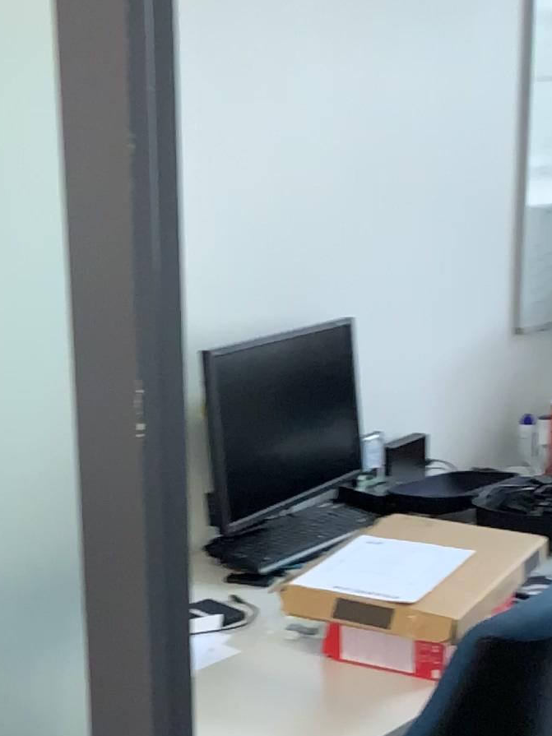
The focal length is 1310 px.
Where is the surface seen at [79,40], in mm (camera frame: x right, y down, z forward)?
(-144, -238, 969)

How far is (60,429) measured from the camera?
104 centimetres

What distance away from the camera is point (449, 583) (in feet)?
6.94

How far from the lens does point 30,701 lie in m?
1.13

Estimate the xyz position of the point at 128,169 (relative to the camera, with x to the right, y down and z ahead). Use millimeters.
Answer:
(-112, -150, 1002)

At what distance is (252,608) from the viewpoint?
2220mm

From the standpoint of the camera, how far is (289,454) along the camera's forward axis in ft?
8.92

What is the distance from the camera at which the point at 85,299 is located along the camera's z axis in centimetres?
100

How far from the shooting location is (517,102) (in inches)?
142

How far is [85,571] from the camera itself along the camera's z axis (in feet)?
3.42

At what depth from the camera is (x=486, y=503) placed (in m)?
2.80
